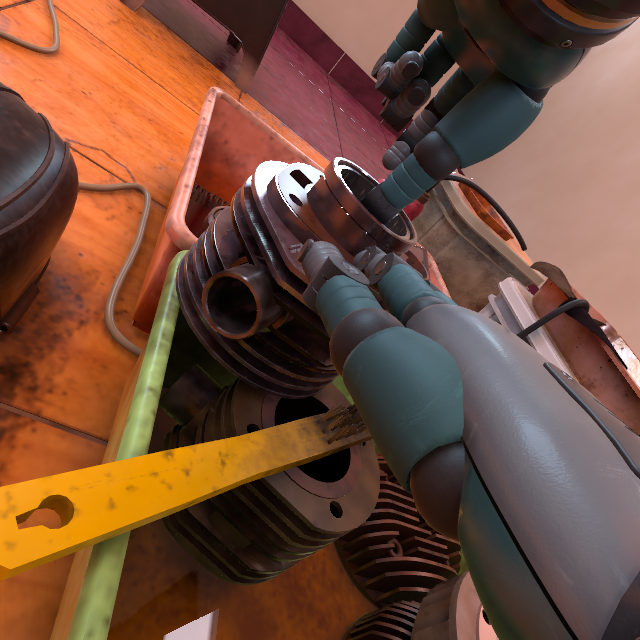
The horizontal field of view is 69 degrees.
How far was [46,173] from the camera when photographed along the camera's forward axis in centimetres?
28.2

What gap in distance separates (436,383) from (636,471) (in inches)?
1.51

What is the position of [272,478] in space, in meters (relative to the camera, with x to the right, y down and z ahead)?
(-0.023, 0.078, 0.230)

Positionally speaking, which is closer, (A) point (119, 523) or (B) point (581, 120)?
(A) point (119, 523)

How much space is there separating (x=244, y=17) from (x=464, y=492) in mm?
1033

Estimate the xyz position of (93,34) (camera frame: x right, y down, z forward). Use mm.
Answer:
(-329, -415, 678)

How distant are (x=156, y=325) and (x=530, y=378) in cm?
19.6

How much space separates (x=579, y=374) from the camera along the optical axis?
0.482 m

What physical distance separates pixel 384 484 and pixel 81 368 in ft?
0.831

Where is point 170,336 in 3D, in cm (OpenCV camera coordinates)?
(-7.7, 0.9, 24.1)

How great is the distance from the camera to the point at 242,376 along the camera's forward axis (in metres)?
0.253

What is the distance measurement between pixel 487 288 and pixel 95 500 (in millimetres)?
790

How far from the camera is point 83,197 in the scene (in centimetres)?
44.6

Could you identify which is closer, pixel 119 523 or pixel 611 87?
pixel 119 523

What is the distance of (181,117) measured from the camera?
0.703 m

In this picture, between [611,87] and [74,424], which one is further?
[611,87]

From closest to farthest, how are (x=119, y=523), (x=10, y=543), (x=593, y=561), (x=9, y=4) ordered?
1. (x=593, y=561)
2. (x=10, y=543)
3. (x=119, y=523)
4. (x=9, y=4)

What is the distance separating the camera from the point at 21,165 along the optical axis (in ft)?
0.873

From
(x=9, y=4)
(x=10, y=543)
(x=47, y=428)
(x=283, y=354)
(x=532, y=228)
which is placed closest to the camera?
(x=10, y=543)

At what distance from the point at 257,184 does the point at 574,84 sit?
1982mm

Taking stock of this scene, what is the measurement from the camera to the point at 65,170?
0.299m

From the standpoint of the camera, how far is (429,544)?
379 millimetres

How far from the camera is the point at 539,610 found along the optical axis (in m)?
0.067
